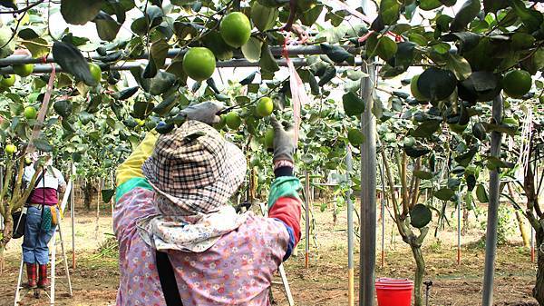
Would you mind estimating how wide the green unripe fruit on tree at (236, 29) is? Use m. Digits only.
0.074

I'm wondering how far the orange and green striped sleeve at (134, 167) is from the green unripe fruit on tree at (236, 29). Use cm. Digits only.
87.7

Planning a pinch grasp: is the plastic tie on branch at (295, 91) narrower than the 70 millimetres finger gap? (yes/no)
Yes.

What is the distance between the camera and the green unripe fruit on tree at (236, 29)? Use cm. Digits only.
222.3

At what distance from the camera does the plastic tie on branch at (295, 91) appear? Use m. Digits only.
2.577

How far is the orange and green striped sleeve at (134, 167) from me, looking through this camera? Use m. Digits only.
2.954

